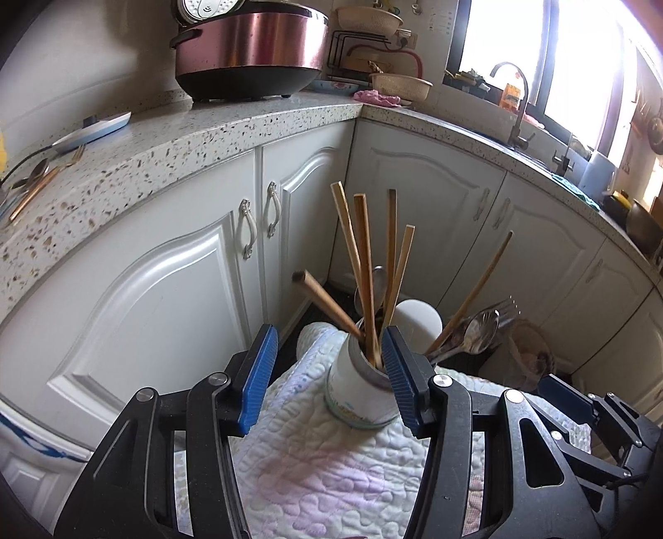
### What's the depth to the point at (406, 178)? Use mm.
The distance between the lens and the point at (406, 178) is 694mm.

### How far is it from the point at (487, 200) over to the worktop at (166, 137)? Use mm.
distance from the point at (487, 200) to the worktop at (166, 137) is roughly 758mm

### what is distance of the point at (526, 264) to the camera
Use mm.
Relative to the camera, the point at (526, 264) sits at a depth of 659mm.

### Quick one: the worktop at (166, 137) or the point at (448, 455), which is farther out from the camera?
Between the worktop at (166, 137) and the point at (448, 455), the one that lies farther from the camera is the worktop at (166, 137).

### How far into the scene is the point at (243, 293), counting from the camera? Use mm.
The camera is separated from the point at (243, 293) by 451mm.

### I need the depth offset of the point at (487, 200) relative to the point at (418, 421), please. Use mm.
The additional distance from the camera to the point at (487, 200), beyond the point at (418, 421), is 552mm.

